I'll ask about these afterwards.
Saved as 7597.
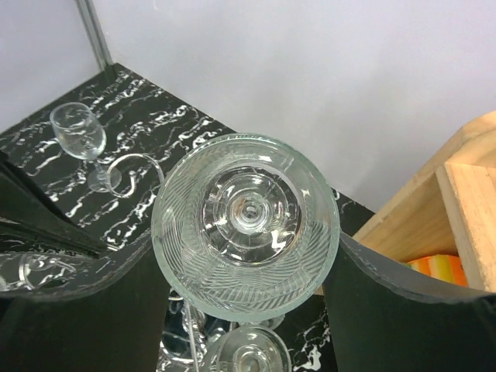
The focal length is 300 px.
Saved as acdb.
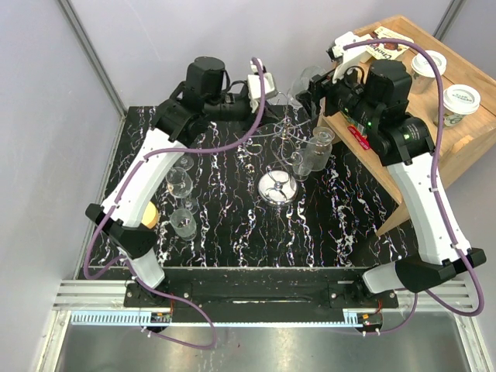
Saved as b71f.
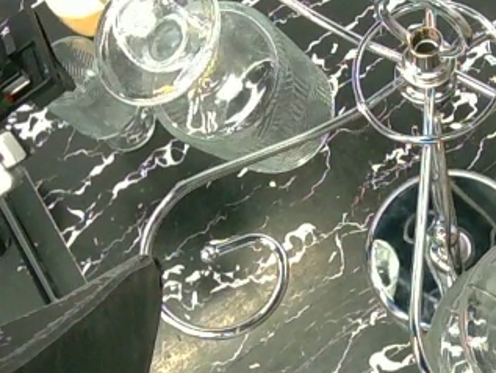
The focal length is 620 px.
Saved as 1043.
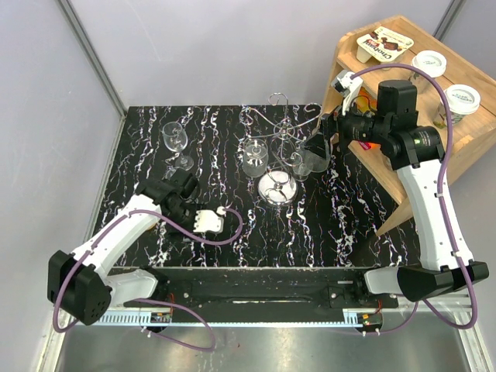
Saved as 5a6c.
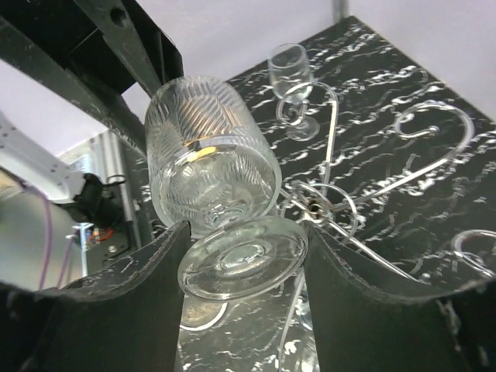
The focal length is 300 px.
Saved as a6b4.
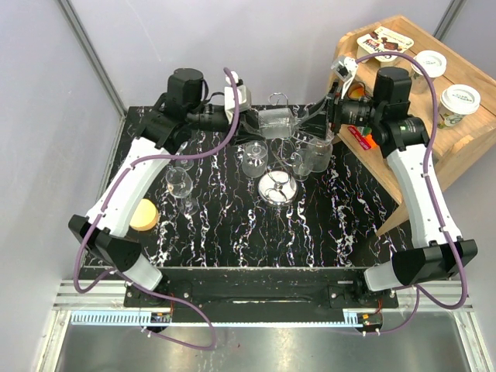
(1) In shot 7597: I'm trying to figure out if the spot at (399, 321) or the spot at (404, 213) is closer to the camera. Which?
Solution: The spot at (399, 321)
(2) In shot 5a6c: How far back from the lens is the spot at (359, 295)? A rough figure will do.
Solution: Roughly 7 cm
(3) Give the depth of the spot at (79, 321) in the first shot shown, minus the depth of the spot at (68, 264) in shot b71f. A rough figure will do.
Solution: -56 cm
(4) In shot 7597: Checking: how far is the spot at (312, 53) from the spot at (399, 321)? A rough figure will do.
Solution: Roughly 53 cm
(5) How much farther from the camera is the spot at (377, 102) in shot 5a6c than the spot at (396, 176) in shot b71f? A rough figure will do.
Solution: 12 cm
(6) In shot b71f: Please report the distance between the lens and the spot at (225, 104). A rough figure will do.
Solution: Roughly 26 cm
